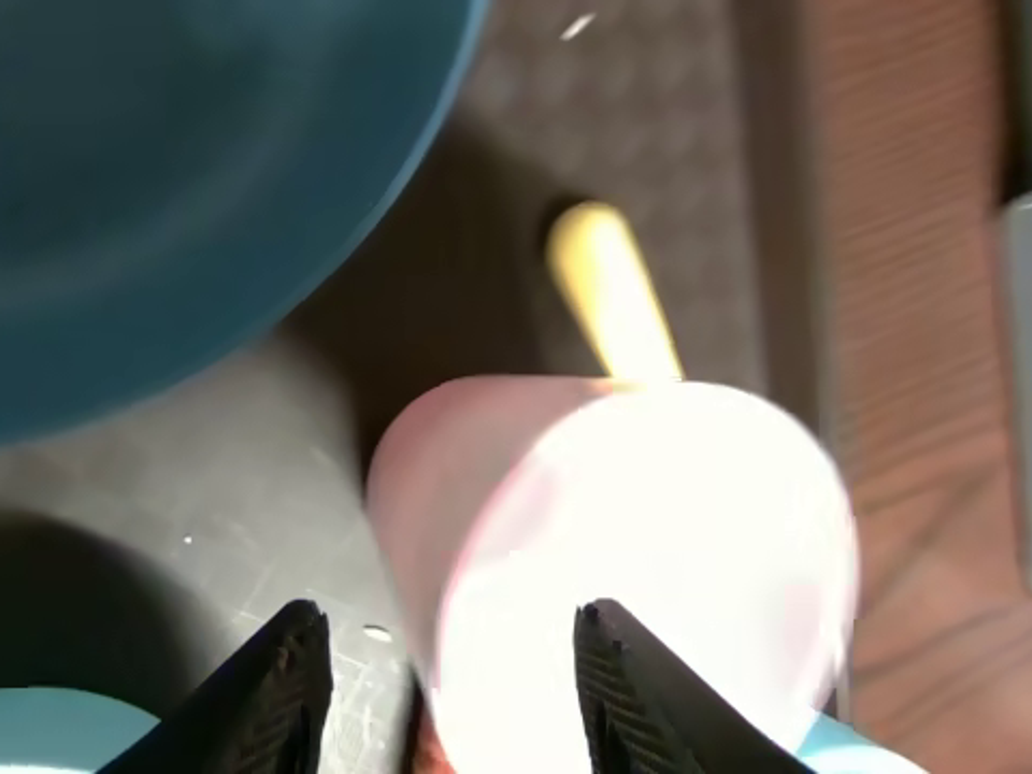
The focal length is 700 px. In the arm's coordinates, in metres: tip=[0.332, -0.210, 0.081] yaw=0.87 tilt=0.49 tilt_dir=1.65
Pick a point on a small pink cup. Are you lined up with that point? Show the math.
Small pink cup: at (635, 562)
Going straight down, the gripper lands at: (426, 618)
Offset right in the picture ≈ 0.034 m
Offset up in the picture ≈ 0.005 m
Picture right, in the arm's axes = (cos(yaw), sin(yaw)) = (cos(0.87), sin(0.87)) = (0.645, 0.764)
Picture up, in the arm's axes = (-sin(yaw), cos(yaw)) = (-0.764, 0.645)
Move = offset right · picture right + offset up · picture up = 0.034 · (0.645, 0.764) + 0.005 · (-0.764, 0.645) = (0.018, 0.029) m
Goal = tip + move = (0.332, -0.210) + (0.018, 0.029) = (0.350, -0.181) m
Distance to move = √(0.018² + 0.029²) = 0.034 m
Lined up (within 0.02 m)? 0.034 ≥ 0.02, so no
